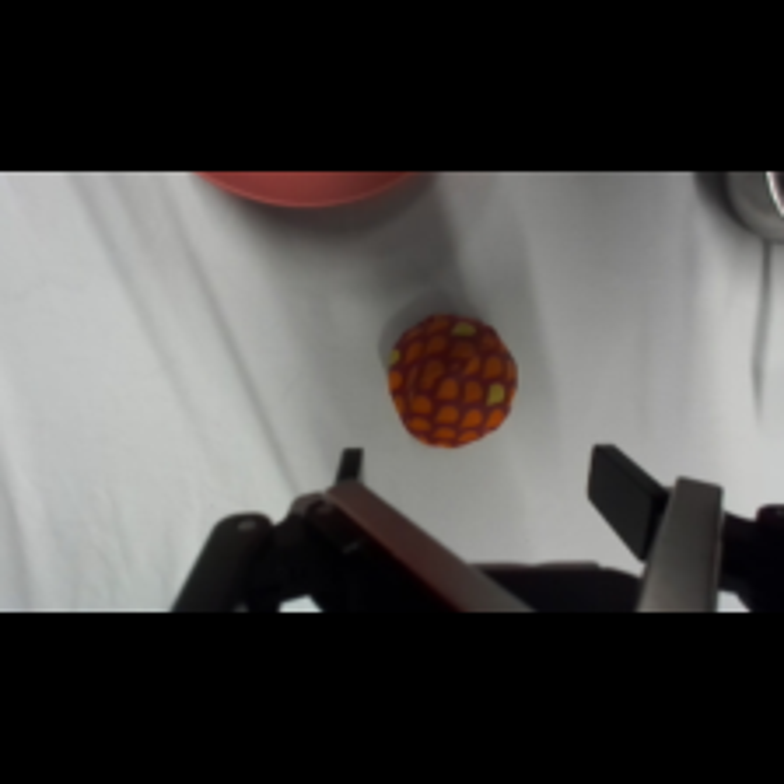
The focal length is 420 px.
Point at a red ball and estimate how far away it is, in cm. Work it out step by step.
Pixel: (453, 379)
Edge pixels: (453, 316), (453, 446)
Size in the image = 446 − 316 = 130 px
True size ≈ 7.0 cm
Distance = focal length × true size / size in the image = 420 × 7.0 / 130 = 22.6 cm
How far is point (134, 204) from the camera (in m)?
0.240
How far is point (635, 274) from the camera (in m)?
0.250
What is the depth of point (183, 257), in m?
0.248
